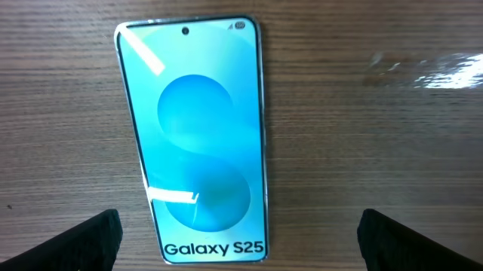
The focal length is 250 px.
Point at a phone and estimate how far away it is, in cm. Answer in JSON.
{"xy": [190, 57], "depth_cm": 12.1}
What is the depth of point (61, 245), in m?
0.065
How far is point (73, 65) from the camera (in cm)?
13.0
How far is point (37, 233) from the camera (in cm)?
16.3
